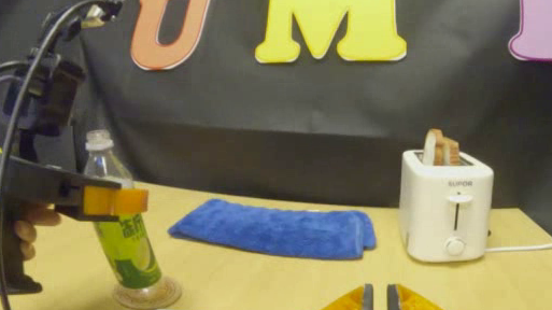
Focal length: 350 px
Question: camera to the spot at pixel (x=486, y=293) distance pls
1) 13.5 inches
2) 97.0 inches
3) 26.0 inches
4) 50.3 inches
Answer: 1

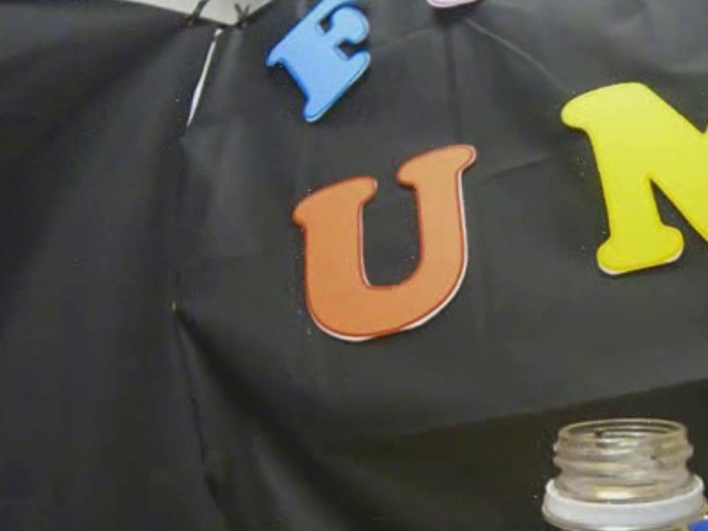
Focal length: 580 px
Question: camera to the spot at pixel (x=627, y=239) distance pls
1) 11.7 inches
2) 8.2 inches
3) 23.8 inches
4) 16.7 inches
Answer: 3

